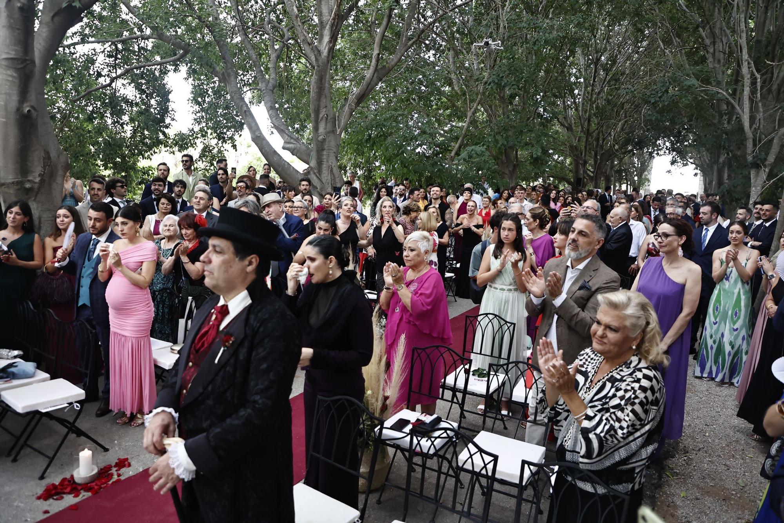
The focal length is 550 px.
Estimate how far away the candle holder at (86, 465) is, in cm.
425.8
